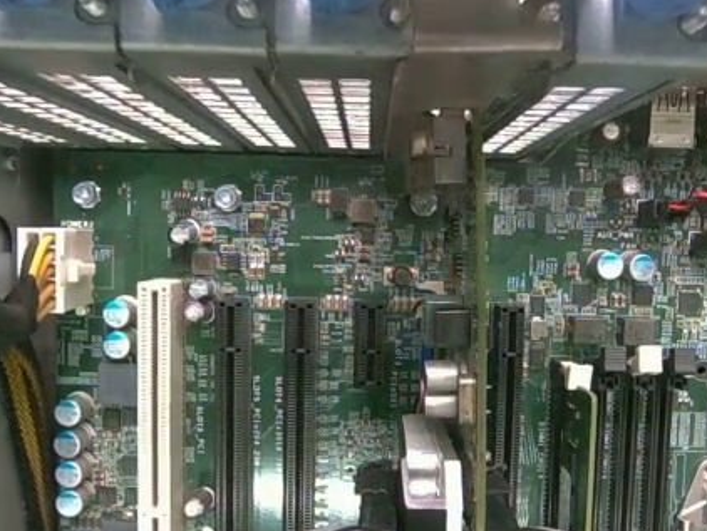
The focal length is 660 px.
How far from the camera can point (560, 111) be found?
123mm

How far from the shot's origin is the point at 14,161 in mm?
193

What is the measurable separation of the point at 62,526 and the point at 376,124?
158 mm

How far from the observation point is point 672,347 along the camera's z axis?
7.79 inches

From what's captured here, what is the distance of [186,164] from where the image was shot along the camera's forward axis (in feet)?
0.660

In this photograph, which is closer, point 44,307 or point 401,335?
point 44,307

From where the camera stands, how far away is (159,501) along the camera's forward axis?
0.193 metres

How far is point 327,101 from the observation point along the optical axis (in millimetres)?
122

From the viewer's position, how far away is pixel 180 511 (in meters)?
0.199

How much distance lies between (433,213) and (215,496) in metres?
0.110

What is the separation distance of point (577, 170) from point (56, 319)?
0.164m

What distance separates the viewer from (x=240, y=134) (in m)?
0.168

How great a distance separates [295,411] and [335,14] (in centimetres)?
13.8

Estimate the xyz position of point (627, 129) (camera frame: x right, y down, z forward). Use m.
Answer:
(0.082, -0.041, 0.192)

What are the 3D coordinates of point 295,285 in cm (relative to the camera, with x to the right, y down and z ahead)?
(-1.7, 0.6, 20.1)

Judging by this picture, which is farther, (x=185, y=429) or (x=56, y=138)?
(x=185, y=429)

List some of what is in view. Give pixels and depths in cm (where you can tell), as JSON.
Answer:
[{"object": "green motherboard", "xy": [362, 233], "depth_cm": 20.0}, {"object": "gpu", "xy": [476, 369]}]

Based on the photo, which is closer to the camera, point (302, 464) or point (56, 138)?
point (56, 138)
